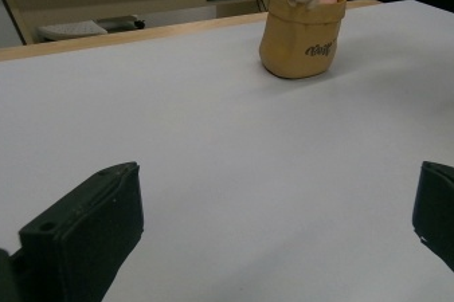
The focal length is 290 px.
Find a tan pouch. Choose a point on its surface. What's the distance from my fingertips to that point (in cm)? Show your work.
Where the fingertips would meet: pixel (271, 175), depth ≈ 11.4 cm
Tan pouch: pixel (302, 35), depth ≈ 28.5 cm
Ahead = object depth - fingertip depth = 28.5 - 11.4 = 17.1 cm
Right of the fingertips ≈ 4.6 cm
Down from the fingertips ≈ -12.6 cm
Total distance = √(ahead² + right² + down²) = √(17.1² + 4.6² + (-12.6)²) = 21.7 cm
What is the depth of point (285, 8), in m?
0.277
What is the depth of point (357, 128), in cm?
26.1
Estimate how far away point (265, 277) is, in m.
0.155
